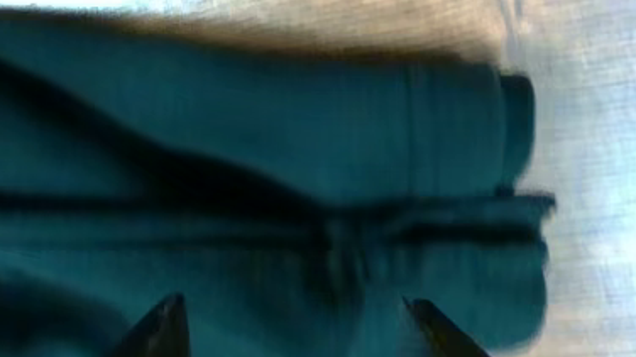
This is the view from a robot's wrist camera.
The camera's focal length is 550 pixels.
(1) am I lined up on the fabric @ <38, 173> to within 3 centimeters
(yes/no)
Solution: no
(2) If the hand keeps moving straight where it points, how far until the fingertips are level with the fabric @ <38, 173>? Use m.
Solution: The axial distance from the jaws to the fabric @ <38, 173> is 0.054 meters.
